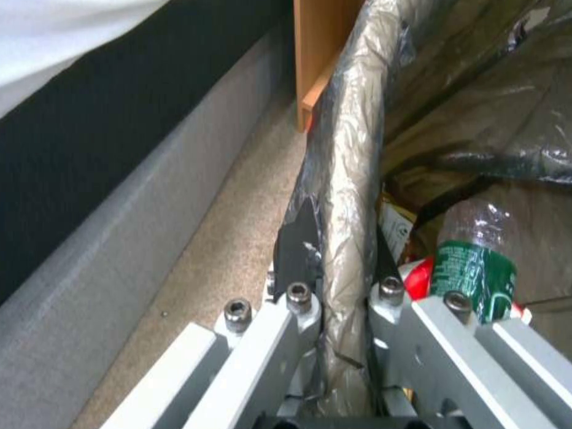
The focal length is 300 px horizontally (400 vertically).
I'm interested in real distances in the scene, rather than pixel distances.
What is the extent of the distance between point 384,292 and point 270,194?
559 mm

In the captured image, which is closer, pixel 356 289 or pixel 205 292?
pixel 356 289

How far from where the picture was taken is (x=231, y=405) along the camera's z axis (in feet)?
0.207

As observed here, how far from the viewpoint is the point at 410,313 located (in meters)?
0.084

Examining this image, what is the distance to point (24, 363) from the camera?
1.145ft

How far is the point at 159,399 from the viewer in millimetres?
66

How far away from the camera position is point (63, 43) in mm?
285

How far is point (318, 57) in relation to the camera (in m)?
0.682

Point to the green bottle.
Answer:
(476, 272)

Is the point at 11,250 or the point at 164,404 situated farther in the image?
the point at 11,250

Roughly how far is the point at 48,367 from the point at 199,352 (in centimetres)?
43.3

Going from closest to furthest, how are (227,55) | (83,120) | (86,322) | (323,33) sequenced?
(83,120) → (86,322) → (227,55) → (323,33)

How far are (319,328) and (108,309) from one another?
454 mm

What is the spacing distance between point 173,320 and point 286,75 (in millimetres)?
562

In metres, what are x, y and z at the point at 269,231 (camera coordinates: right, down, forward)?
(-0.034, 0.026, 0.606)

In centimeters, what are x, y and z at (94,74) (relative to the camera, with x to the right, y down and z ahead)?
(-21.1, -11.5, 32.7)

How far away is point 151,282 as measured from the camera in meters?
0.526

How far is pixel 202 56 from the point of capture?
0.473 metres
